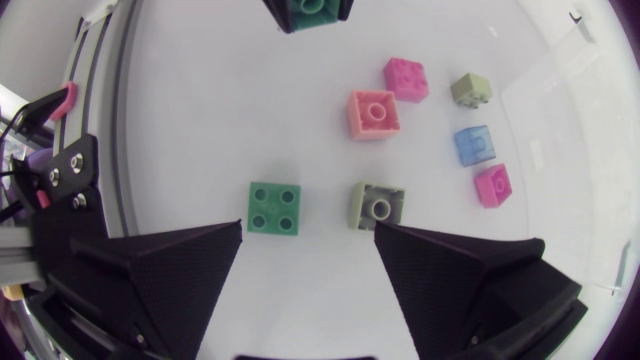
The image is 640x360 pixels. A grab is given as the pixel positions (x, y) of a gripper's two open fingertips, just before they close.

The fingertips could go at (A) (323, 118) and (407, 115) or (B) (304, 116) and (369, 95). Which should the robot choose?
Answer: A

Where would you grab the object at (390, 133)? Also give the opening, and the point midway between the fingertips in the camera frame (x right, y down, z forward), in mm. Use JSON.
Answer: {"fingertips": [[334, 119], [401, 120]], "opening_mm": 55, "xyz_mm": [44, -37, 166]}

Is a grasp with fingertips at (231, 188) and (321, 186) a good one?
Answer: Yes

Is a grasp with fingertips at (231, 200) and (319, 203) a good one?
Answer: Yes

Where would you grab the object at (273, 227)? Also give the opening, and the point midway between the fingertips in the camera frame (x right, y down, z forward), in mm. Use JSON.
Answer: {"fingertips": [[234, 206], [315, 210]], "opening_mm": 54, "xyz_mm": [-24, 27, 148]}

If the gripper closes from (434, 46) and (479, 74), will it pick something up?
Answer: No

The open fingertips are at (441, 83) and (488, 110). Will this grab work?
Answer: Yes

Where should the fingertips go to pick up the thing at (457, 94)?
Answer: [[455, 71], [474, 122]]

